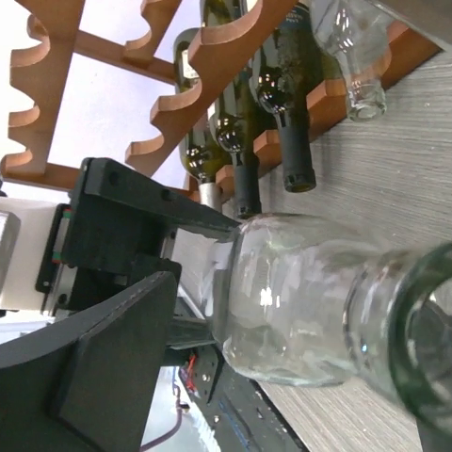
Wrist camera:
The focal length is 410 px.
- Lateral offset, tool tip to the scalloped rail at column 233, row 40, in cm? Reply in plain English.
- 3.4 cm to the left to line up with the scalloped rail at column 233, row 40.
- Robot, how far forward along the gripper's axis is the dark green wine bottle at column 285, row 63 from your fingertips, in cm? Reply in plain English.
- The dark green wine bottle at column 285, row 63 is 28.5 cm ahead.
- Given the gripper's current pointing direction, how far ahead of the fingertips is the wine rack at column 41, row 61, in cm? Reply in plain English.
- 19.8 cm forward.
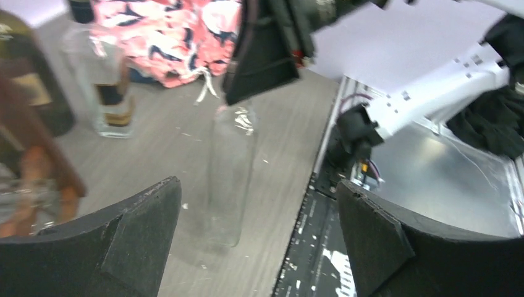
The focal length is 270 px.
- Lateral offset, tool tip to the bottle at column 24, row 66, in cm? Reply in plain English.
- 31.8 cm to the left to line up with the bottle at column 24, row 66.
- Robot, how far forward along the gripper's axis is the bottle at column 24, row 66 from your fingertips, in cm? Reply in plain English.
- The bottle at column 24, row 66 is 23.3 cm ahead.
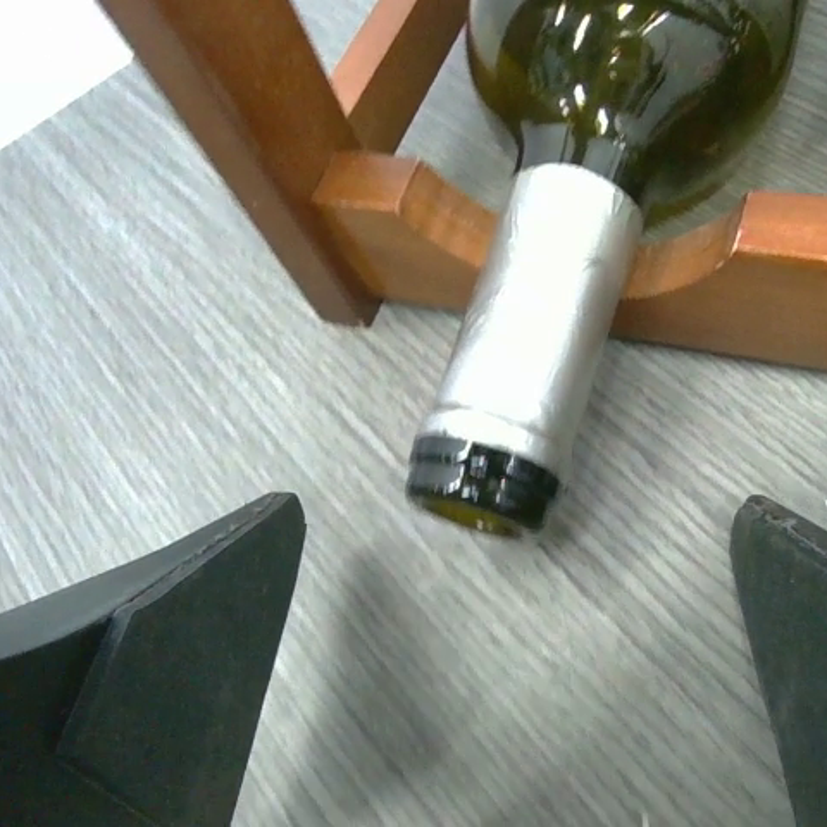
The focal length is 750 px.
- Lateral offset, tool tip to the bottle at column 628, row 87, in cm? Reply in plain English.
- 2.2 cm to the right to line up with the bottle at column 628, row 87.
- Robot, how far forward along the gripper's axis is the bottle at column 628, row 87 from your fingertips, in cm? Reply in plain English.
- The bottle at column 628, row 87 is 5.5 cm ahead.
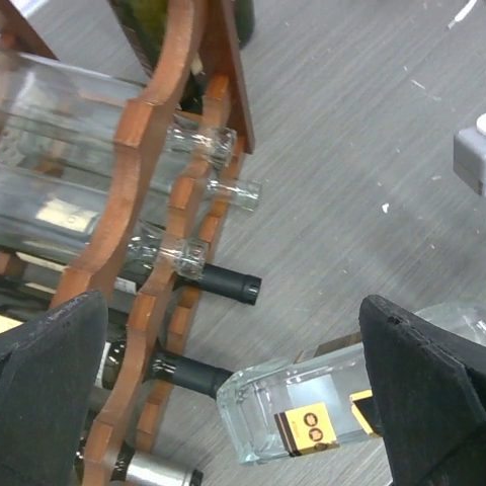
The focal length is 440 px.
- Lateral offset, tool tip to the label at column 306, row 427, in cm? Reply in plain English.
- 4.9 cm to the right to line up with the label at column 306, row 427.
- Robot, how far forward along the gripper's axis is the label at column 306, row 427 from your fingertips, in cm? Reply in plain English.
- The label at column 306, row 427 is 1.5 cm ahead.
